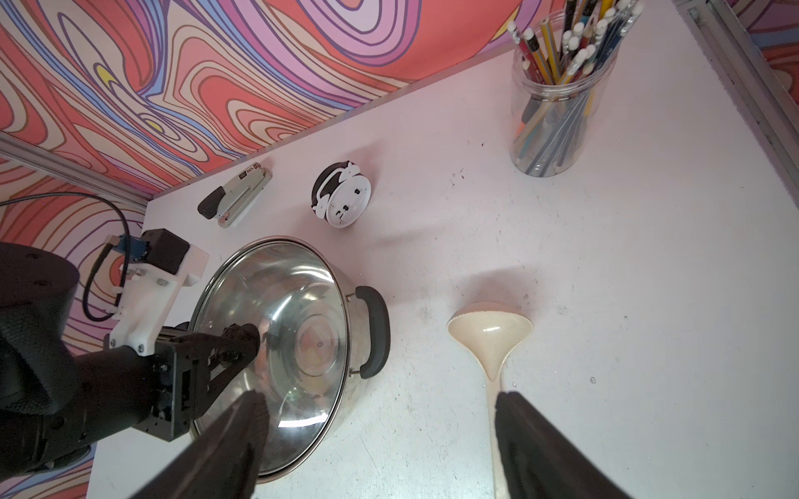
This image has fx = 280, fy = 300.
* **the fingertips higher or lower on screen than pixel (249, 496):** higher
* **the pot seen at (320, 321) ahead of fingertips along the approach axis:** 293 mm
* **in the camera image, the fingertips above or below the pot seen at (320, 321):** below
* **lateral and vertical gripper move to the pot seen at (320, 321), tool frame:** left by 109 mm; down by 212 mm
